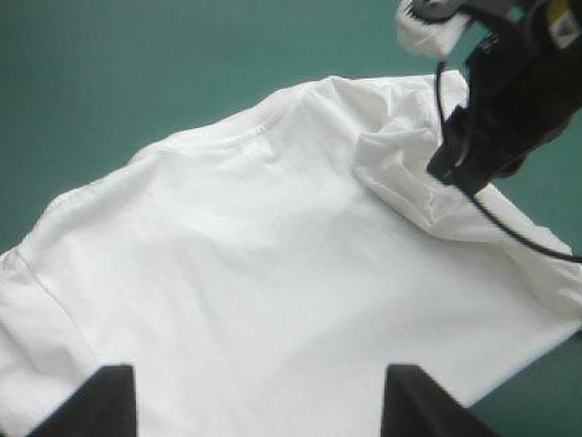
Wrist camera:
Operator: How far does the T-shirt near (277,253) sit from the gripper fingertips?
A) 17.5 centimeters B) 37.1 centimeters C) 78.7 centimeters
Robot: B)
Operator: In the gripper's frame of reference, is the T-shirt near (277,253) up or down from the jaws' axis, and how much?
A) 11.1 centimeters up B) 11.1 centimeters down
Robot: B)
